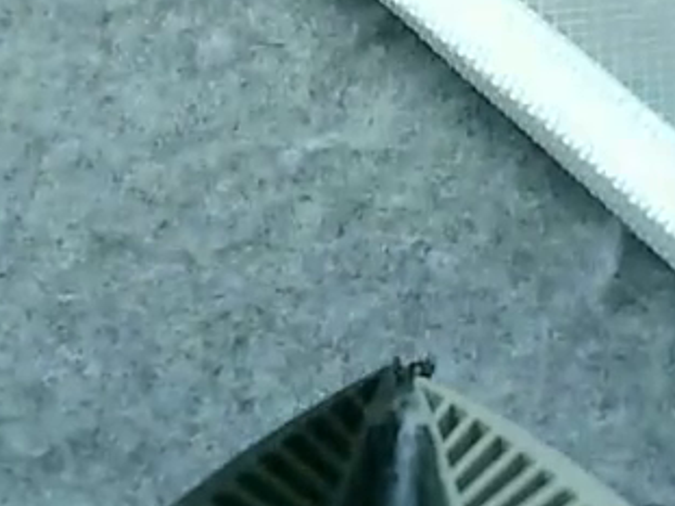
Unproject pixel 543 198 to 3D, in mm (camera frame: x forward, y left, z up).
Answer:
(147, -31, 8)

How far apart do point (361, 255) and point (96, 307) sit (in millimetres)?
46

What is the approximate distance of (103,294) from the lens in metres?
0.167

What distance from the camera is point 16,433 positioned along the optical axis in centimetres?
16.8

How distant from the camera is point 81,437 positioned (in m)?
0.164

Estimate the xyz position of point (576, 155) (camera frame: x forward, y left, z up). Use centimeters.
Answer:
(13.7, -3.4, 1.4)

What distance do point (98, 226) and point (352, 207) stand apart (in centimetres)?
4.4

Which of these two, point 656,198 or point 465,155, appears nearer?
point 656,198

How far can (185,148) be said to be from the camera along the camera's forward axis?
0.167 m

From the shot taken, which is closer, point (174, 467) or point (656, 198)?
point (656, 198)

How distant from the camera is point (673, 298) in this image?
0.139 m

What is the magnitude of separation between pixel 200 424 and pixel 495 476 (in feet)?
0.208

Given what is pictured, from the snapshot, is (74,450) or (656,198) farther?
(74,450)

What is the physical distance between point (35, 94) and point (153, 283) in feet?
0.137

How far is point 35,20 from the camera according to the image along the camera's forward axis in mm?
181

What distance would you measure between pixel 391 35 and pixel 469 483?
0.079 meters

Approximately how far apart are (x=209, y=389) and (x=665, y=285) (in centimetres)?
7.3

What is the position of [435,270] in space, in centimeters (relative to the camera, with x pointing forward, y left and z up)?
(15.1, -1.5, -0.3)

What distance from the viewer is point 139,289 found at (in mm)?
166

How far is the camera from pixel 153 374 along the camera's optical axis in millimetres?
162

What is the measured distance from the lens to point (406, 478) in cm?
12.4
